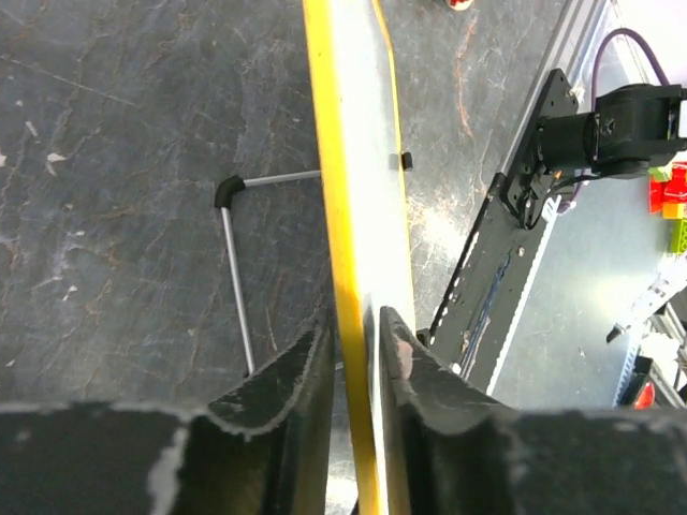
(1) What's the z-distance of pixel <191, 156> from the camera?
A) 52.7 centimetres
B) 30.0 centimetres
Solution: B) 30.0 centimetres
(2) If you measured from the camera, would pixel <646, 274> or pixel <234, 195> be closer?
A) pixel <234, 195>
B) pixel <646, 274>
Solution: A) pixel <234, 195>
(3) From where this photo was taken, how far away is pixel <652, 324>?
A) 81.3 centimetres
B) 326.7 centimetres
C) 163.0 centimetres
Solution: A) 81.3 centimetres
